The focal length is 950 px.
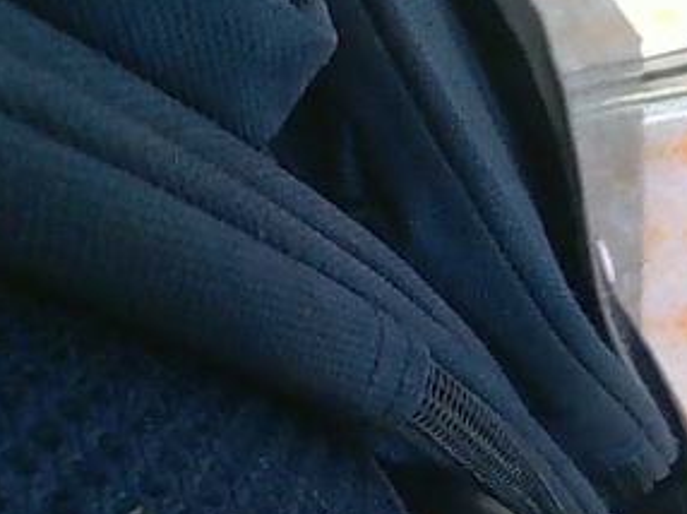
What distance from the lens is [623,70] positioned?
2.241ft

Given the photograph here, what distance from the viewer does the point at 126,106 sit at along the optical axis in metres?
0.065

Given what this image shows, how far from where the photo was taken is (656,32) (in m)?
0.725

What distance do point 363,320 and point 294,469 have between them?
1.4cm

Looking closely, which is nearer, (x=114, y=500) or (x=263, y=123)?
(x=114, y=500)

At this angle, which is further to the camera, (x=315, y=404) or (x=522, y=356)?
(x=522, y=356)

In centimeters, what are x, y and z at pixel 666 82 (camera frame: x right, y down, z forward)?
(25.9, -13.9, 74.9)

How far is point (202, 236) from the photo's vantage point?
66 millimetres

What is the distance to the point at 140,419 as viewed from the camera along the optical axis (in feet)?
0.202

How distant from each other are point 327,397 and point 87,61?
30 millimetres

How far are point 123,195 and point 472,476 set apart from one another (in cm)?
4.7

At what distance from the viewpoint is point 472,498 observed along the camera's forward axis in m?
0.092

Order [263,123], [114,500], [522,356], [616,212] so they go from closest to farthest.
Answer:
1. [114,500]
2. [263,123]
3. [522,356]
4. [616,212]

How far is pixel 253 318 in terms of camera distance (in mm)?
68

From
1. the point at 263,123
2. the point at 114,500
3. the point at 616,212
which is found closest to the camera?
the point at 114,500

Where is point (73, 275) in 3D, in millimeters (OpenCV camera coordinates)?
(-17, 1, 61)

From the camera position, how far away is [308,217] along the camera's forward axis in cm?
7.7

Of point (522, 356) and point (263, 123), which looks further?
point (522, 356)

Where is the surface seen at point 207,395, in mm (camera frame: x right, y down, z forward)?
(-10, 10, 68)

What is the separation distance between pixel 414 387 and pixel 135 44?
0.035 m

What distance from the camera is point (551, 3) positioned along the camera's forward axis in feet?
1.895

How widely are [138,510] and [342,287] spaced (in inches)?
1.07

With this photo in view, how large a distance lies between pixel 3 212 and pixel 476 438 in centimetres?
5.1
